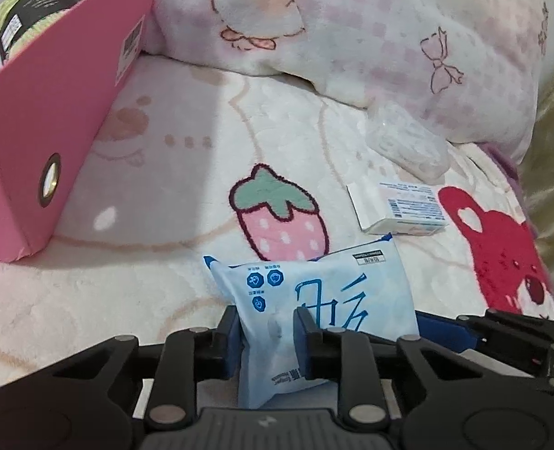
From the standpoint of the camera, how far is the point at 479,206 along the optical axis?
33.9 cm

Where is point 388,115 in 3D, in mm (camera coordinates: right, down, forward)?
(110, -108, 312)

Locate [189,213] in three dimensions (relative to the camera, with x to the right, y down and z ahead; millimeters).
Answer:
(-51, -7, 195)

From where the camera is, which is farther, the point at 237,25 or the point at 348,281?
the point at 237,25

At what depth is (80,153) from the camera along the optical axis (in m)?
0.171

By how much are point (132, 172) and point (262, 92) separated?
14.4cm

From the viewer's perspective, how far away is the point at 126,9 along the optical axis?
0.156 metres

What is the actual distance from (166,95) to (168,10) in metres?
0.080

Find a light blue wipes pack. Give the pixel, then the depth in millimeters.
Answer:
(321, 301), 162 millimeters

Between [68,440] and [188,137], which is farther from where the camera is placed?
[188,137]

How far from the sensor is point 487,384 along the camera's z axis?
6.1 cm

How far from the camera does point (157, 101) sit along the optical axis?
236 millimetres

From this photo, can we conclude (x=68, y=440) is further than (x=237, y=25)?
No

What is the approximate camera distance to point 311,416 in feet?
0.195

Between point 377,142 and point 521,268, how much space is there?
0.705 feet

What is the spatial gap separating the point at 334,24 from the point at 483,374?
31.2 centimetres

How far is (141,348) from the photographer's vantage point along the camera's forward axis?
3.68 inches

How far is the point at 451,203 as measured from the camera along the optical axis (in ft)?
1.038

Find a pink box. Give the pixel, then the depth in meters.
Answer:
(10, 146), 0.084 meters
